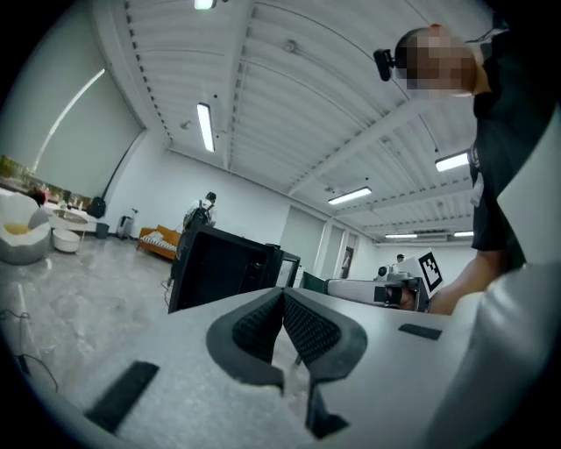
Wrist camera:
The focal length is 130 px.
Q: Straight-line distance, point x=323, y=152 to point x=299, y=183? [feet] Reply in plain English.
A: The segment joining point x=323, y=152 and point x=299, y=183 has a length of 3.7 feet.
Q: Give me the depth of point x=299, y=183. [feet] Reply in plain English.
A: Relative to the camera, point x=299, y=183 sits at a depth of 10.3 feet.
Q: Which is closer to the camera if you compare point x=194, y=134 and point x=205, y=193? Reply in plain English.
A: When point x=194, y=134 and point x=205, y=193 are compared by distance to the camera, the closer is point x=194, y=134.
